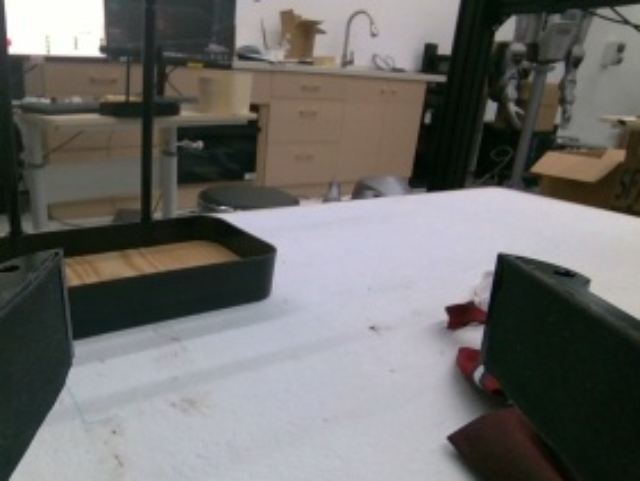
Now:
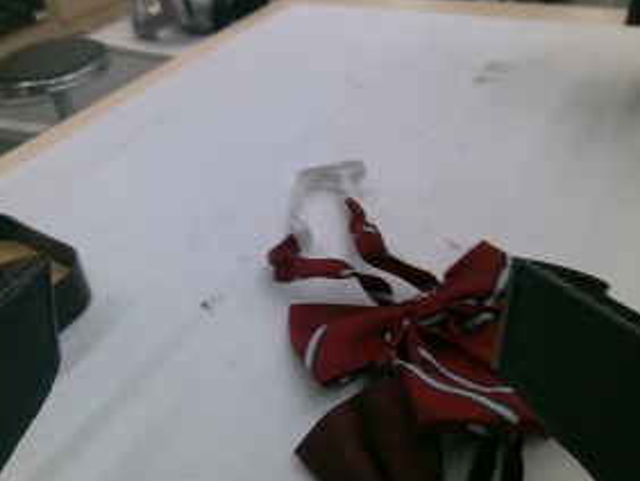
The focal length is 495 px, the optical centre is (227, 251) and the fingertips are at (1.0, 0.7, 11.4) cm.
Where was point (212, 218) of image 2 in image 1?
[391, 282]
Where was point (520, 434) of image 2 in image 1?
out of view
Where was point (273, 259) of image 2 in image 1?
[450, 310]
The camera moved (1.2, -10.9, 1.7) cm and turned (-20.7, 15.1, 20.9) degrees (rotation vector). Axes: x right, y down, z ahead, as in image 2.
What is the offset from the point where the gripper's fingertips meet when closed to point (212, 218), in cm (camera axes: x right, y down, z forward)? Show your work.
Match in image 1: (391, 282)
Lens distortion: small
Without the rotation = (391, 282) rotated by (20.7, -15.1, -20.9) degrees = (229, 66)
Parallax in y = 66 − 218 = -152 px
Pixels from centre = 66 − 251 = -185 px
Depth = (focal length × move down − pixels from centre × move ahead) ÷ parallax = (495 × (-10.9) − (-185) × 1.7) ÷ (-152) = (-5395.5 − (-314.5)) ÷ (-152) = -5081 ÷ (-152) = 33.4 cm
Right of the camera = (x − centre x) × depth ÷ focal length = (212 − 227) × 33.4 ÷ 495 = -1.0 cm
Down from the camera = (y − centre y) × depth ÷ focal length = (218 − 251) × 33.4 ÷ 495 = -2.2 cm
From the fingertips = (right, down, depth) − fingertips = (-1.0, -2.2, 33.4) − (1.0, 0.7, 11.4) = (-2.0, -2.9, 22.0) cm
If I closed now, would that point be between the fingertips? no
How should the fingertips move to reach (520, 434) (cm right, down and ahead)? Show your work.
Match in image 1: out of view, so can't triangulate
Depth ≈ 18.6 cm
Right of the camera ≈ 11.2 cm
Down from the camera ≈ 7.0 cm
From the fingertips = (right, down, depth) − fingertips = (11.2, 7.0, 18.6) − (1.0, 0.7, 11.4) = (10.2, 6.3, 7.2) cm
If I closed now, would that point be between the fingertips? no
